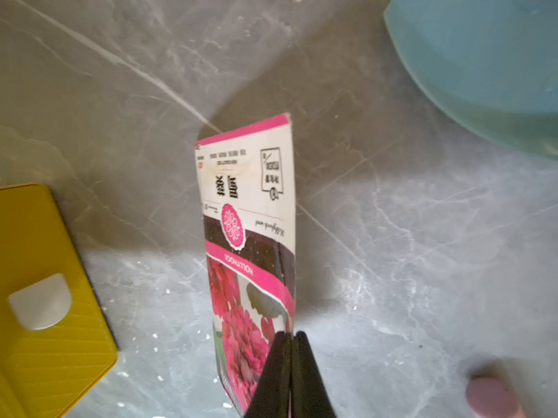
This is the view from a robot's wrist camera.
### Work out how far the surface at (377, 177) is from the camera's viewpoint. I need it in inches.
5.2

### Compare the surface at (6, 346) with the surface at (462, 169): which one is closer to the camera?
surface at (462, 169)

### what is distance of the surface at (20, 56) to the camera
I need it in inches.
7.4

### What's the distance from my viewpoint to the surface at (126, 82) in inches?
6.5

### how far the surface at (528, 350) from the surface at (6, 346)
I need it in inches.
14.1

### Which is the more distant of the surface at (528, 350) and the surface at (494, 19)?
surface at (528, 350)

